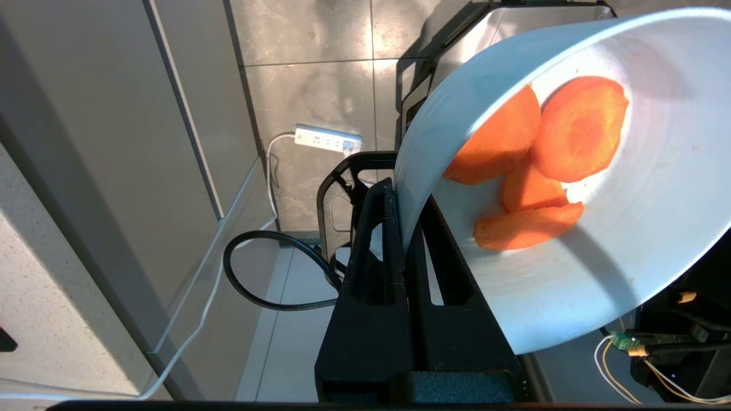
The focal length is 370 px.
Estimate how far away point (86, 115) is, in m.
0.447
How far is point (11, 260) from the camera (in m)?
0.357
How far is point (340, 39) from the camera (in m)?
1.010
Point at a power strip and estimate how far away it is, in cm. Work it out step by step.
Pixel: (318, 137)
Endpoints: (295, 134), (362, 147)
Apparent span = √((362 - 295)² + (147 - 134)²) = 68 px
Actual span ≈ 21.2 cm
Depth = focal length × actual span / apparent span = 370 × 21.2 / 68 = 115.4 cm
